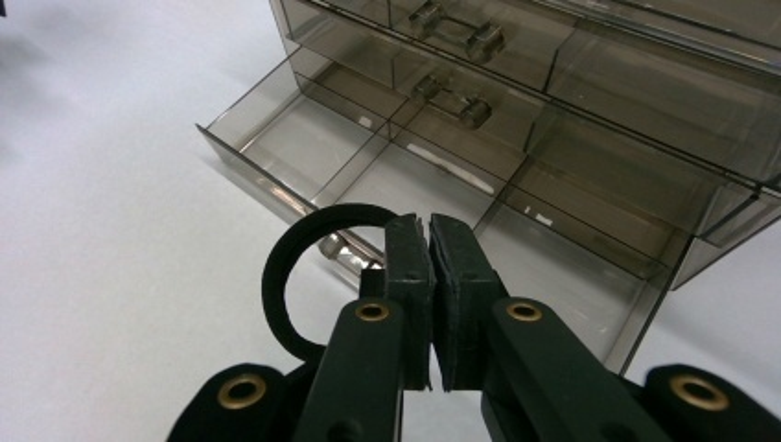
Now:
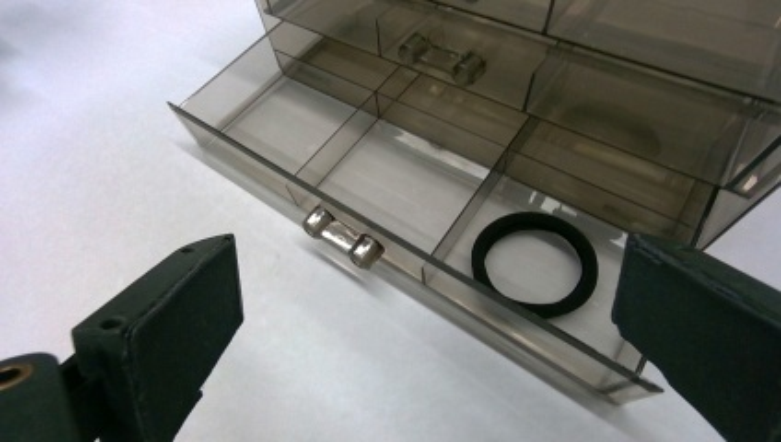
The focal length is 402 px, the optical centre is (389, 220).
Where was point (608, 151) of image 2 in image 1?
[598, 194]
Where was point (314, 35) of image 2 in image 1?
[328, 61]
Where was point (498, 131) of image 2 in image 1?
[500, 165]
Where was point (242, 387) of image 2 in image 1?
hidden
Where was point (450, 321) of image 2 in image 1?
hidden
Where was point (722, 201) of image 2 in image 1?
[697, 248]
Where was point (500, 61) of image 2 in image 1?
[503, 108]
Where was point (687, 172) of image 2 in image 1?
[667, 220]
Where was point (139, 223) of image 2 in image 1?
[168, 235]
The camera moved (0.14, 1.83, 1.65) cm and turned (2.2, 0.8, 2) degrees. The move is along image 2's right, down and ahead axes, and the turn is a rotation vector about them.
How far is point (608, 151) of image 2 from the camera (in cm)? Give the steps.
Same point in image 1: (598, 194)
Lens distortion: small
Without the rotation = (598, 194) rotated by (-2.2, -0.8, -2) degrees = (590, 202)
Parallax in y = 202 - 151 = 51 px
Pixels from centre = 202 - 220 = -18 px
Depth = (focal length × move down - pixels from centre × move ahead) / parallax = (402 × 1.83 - (-18) × 1.65) / 51 = (735.66 - (-29.7)) / 51 = 765.36 / 51 = 15.0 cm
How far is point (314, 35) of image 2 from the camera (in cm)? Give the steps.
Same point in image 1: (328, 61)
Lens distortion: small
Without the rotation = (328, 61) rotated by (-2.2, -0.8, -2) degrees = (318, 81)
Parallax in y = 81 - 35 = 46 px
Pixels from centre = 81 - 220 = -139 px
Depth = (focal length × move down - pixels from centre × move ahead) / parallax = (402 × 1.83 - (-139) × 1.65) / 46 = (735.66 - (-229.35)) / 46 = 965.01 / 46 = 21.0 cm
